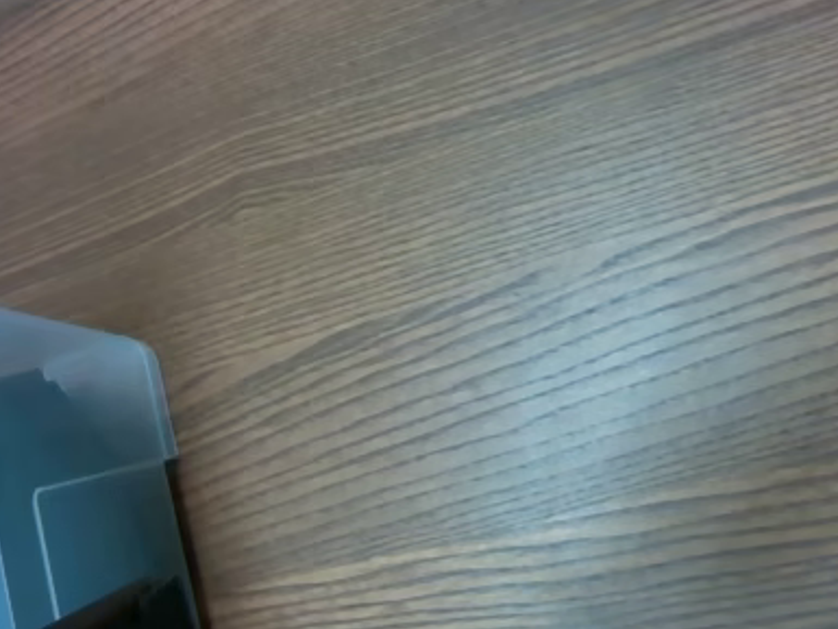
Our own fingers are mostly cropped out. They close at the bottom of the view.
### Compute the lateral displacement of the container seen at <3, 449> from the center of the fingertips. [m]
left 0.206 m

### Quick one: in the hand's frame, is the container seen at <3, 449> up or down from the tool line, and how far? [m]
down 0.079 m

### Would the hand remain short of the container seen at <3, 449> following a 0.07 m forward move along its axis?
yep

